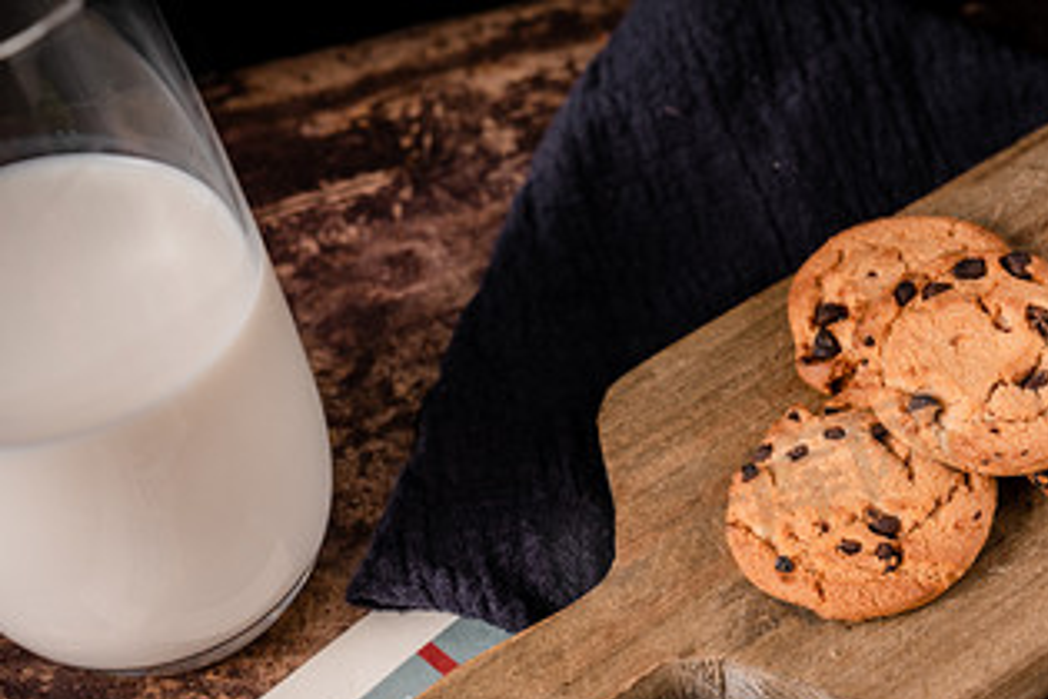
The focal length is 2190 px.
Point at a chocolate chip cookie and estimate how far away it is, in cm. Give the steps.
Location: (853, 517)
Endpoints: (730, 494), (986, 540)
Size in the image = sqrt((986 - 730)^2 + (540 - 494)^2) = 260 px
Actual size ≈ 6.0 cm
Depth = focal length * actual size / size in the image = 2190 * 6.0 / 260 = 50.5 cm
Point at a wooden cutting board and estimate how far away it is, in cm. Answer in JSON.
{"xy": [1016, 577], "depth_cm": 50.8}
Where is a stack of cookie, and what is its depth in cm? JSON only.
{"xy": [976, 417], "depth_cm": 49.5}
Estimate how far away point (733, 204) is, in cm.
62.0
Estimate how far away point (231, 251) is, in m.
0.486
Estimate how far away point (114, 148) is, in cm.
49.0
